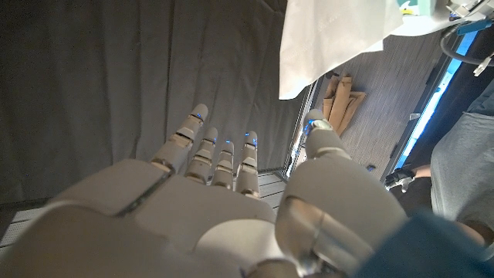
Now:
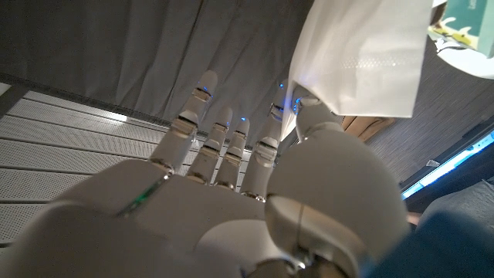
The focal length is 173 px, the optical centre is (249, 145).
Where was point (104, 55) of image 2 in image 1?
[94, 145]
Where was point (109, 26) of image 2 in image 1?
[94, 118]
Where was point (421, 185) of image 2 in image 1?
[415, 138]
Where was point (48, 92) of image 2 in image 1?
[47, 202]
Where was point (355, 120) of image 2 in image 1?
[333, 107]
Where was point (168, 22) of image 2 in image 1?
[145, 94]
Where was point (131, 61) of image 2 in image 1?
[120, 140]
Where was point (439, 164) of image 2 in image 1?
[420, 114]
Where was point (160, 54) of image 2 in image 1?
[145, 123]
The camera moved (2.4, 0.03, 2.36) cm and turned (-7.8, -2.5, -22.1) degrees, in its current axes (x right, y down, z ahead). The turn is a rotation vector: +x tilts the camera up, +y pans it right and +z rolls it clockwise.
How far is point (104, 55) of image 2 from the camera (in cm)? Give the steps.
Match in image 1: (94, 145)
Lens distortion: small, but non-square pixels can throw off triangulation
Depth ≈ 52.7 cm
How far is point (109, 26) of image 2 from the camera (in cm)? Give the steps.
Match in image 1: (94, 118)
Lens distortion: small, but non-square pixels can throw off triangulation
Depth ≈ 49.4 cm
